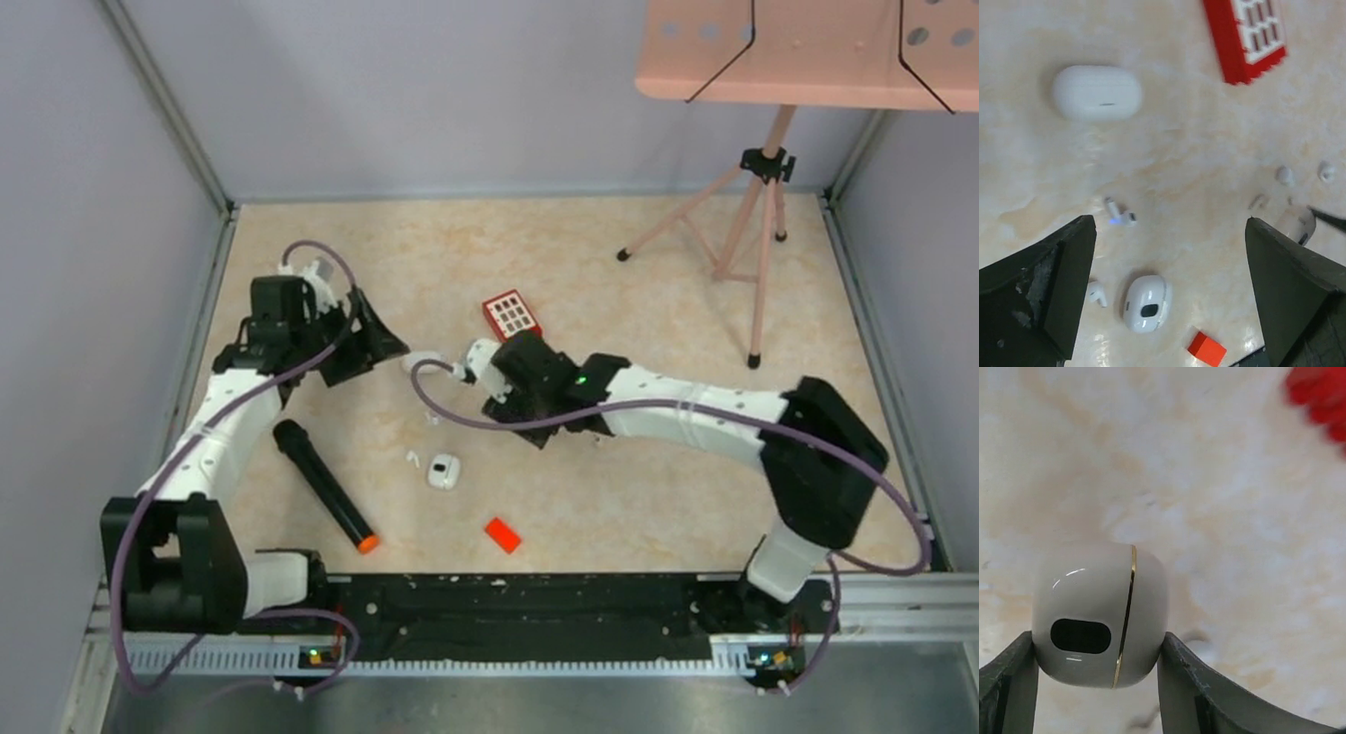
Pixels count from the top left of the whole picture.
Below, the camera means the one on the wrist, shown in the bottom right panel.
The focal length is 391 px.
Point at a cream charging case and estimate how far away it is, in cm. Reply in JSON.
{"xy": [1089, 592], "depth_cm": 11.4}
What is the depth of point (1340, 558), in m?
0.238
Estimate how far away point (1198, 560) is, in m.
0.216
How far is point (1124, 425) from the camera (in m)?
0.186
